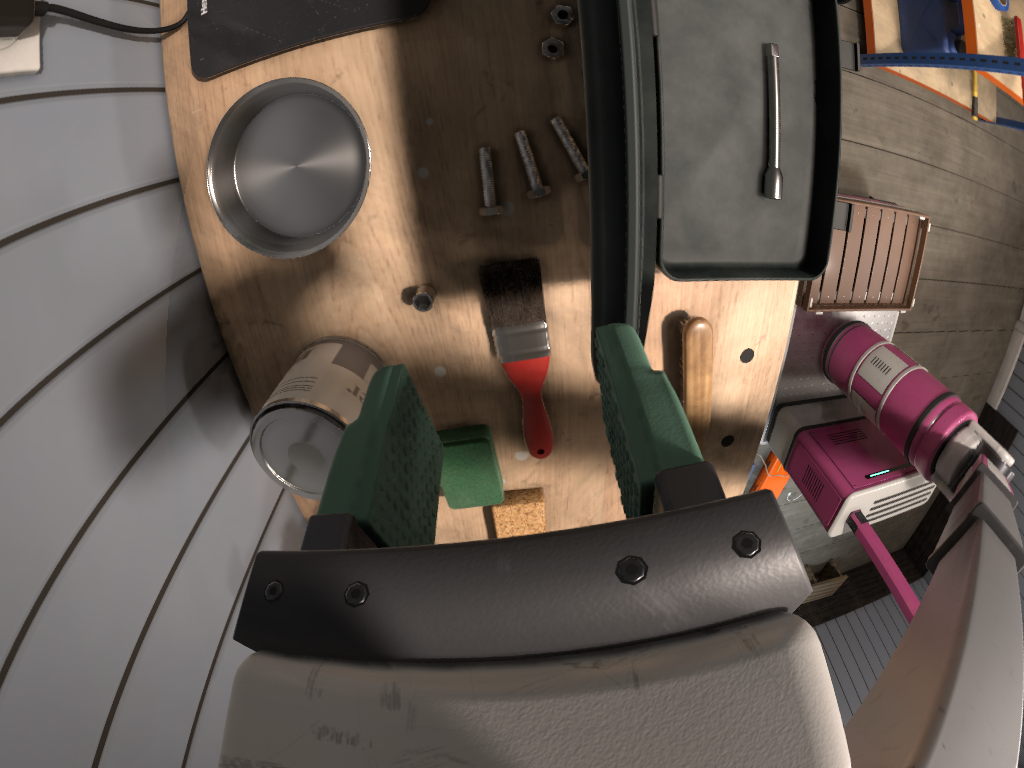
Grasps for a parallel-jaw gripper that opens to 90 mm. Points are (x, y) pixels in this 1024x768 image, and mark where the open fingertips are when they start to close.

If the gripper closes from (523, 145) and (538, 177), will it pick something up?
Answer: No

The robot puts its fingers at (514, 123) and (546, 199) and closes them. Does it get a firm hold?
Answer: Yes

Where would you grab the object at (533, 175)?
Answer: [[510, 166], [548, 158]]

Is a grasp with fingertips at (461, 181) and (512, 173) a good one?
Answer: Yes

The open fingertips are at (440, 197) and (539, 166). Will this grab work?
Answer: No

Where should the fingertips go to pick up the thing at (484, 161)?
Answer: [[467, 182], [508, 180]]

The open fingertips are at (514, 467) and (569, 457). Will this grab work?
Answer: No

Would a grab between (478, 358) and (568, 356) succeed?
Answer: Yes

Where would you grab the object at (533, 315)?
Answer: [[490, 355], [556, 345]]

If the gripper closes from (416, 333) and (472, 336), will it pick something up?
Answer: No

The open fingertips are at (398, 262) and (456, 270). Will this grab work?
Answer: No

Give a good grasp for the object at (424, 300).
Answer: [[406, 284], [446, 301]]

